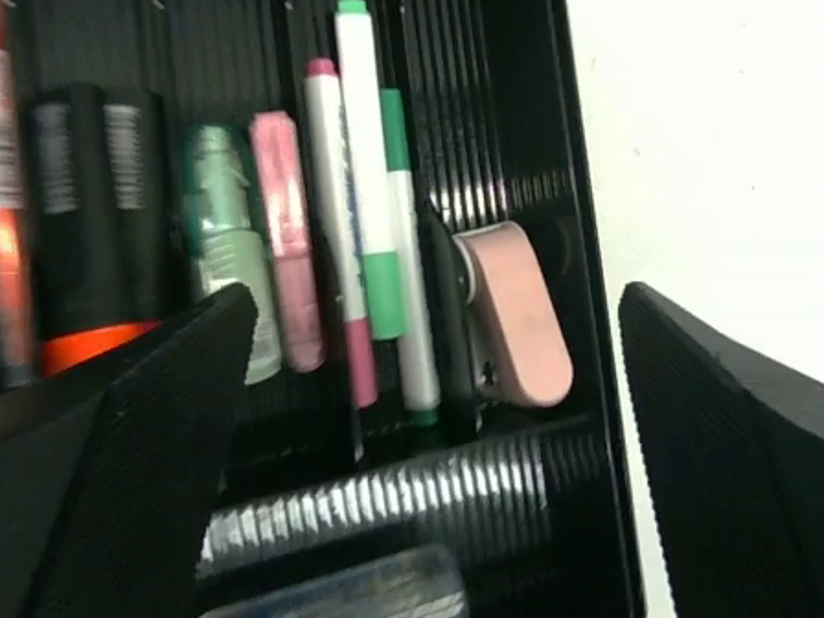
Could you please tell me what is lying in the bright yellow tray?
The tray is actually black, and it holds pens and markers.
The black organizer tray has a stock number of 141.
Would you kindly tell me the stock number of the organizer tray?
141
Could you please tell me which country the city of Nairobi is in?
Kenya
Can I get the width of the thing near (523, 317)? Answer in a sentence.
I'd say 1.0 inches.
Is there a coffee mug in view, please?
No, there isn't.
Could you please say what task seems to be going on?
Picking up or sorting stationery
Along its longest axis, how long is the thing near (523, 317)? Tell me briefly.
Maybe 2.6 inches.
